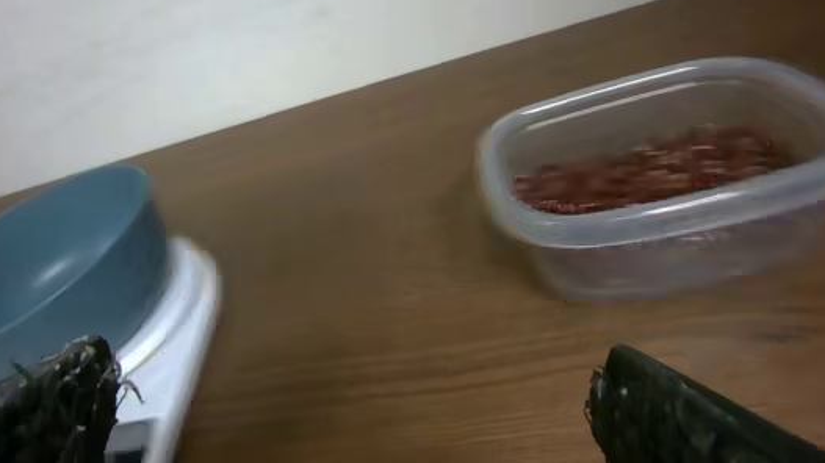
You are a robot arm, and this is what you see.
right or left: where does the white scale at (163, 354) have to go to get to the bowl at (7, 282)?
Left.
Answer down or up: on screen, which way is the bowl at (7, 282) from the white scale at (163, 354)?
Up.
